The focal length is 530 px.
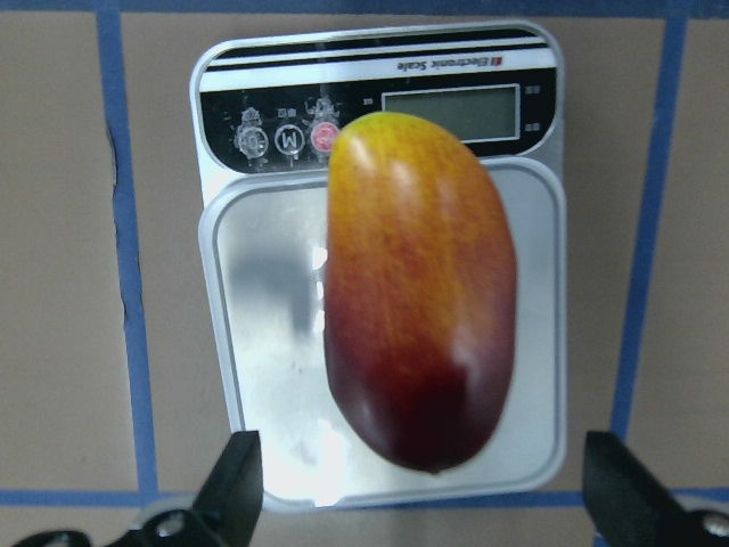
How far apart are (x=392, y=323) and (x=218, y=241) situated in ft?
0.282

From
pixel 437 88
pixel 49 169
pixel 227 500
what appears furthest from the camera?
pixel 49 169

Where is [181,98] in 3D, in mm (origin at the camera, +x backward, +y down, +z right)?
(-223, -75, -78)

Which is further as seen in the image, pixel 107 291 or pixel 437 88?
pixel 107 291

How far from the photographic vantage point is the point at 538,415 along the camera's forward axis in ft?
0.746

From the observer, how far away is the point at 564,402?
0.225m

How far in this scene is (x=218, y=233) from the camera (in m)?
0.203

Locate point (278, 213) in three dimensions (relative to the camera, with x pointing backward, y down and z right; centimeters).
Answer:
(-20.1, -2.4, -3.4)

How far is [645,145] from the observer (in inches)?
9.27

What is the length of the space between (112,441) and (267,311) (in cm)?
11.3

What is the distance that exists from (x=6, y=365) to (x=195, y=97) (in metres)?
0.155

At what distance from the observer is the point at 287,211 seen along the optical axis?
0.661 ft

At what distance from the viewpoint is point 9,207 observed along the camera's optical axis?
9.03 inches

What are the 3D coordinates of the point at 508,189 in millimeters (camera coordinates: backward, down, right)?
(-209, -34, 56)

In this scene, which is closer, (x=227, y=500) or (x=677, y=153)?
(x=227, y=500)

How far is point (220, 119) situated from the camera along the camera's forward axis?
0.670 feet

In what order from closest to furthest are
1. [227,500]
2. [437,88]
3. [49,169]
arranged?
[227,500], [437,88], [49,169]

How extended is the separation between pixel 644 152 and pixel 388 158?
0.147 m

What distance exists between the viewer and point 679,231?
24.4 centimetres

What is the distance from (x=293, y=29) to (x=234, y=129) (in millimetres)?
52

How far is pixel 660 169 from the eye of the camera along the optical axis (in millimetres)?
238

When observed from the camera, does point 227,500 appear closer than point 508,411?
Yes

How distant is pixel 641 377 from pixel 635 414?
19mm
